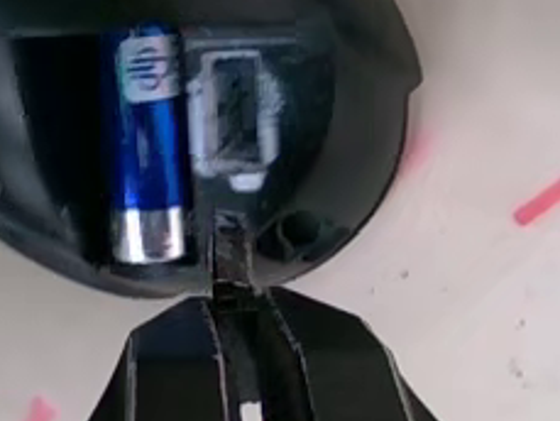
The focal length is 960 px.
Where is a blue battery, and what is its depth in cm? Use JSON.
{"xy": [143, 57], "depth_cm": 12.1}
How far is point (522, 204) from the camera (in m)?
0.14
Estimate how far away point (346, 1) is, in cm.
11.7
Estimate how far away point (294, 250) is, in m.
0.14
